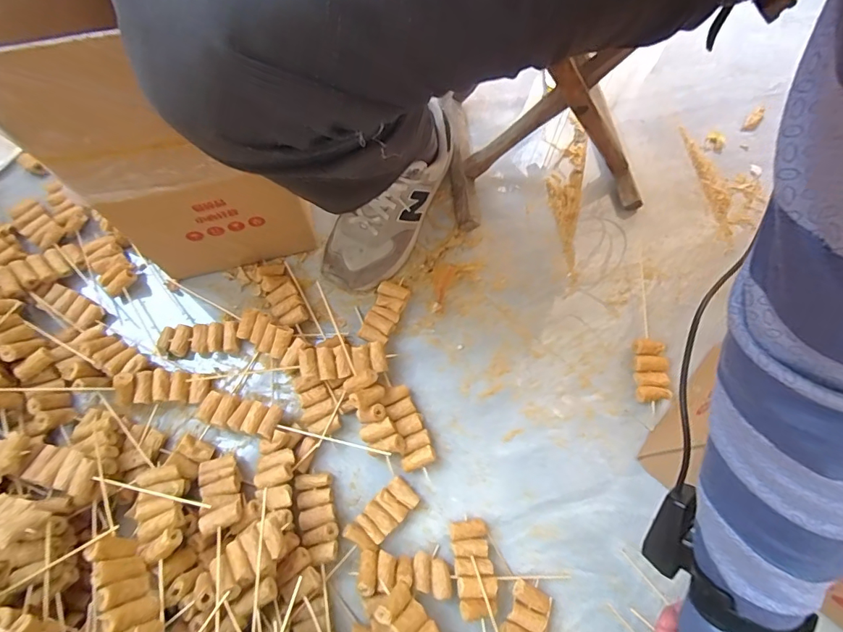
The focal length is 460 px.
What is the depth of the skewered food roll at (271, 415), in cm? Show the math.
Endpoints: (197, 409), (388, 453)
Physical span ≈ 22.2 cm
Span in pixels = √((388 - 197)² + (453 - 409)²) = 196 px
Distance = focal length × physical span / span in pixels = 460 × 22.2 / 196 = 52.1 cm
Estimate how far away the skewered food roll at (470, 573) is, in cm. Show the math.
Endpoints: (480, 518), (495, 629)
Physical span ≈ 11.7 cm
Span in pixels = √((495 - 480)² + (629 - 518)²) = 112 px
Distance = focal length × physical span / span in pixels = 460 × 11.7 / 112 = 48.1 cm
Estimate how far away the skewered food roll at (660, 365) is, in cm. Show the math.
Endpoints: (642, 260), (653, 413)
Physical span ≈ 19.7 cm
Span in pixels = √((653 - 642)² + (413 - 260)²) = 153 px
Distance = focal length × physical span / span in pixels = 460 × 19.7 / 153 = 59.2 cm
